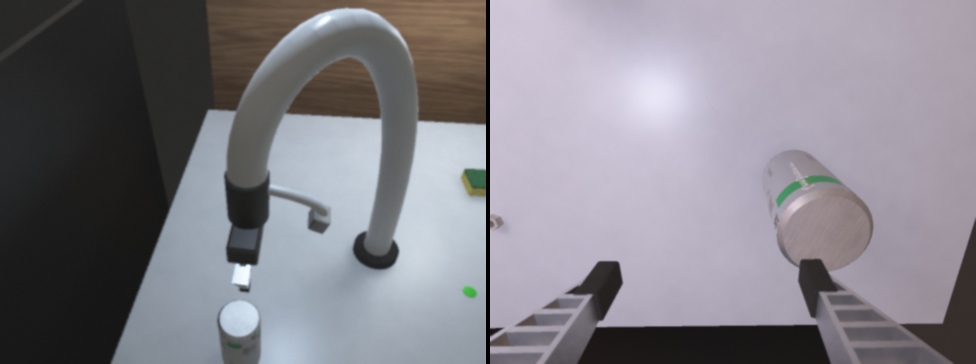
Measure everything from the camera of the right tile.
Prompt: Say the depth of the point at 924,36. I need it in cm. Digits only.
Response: 24.5

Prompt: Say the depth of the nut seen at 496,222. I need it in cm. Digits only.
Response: 30.7

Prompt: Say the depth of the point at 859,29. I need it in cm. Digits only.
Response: 24.3

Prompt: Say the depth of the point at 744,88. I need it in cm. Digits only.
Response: 26.2

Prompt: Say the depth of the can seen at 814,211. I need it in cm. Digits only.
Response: 17.2

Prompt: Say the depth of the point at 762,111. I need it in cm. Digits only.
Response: 26.9

